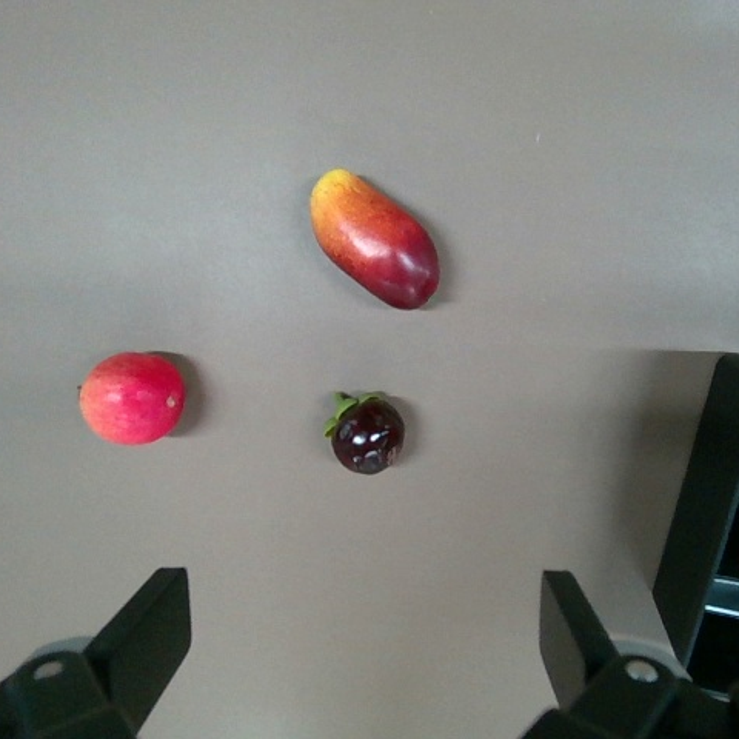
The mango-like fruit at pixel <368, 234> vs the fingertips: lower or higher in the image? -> higher
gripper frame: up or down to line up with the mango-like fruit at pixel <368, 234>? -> up
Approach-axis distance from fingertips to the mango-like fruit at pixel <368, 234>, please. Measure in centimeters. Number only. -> 28.0
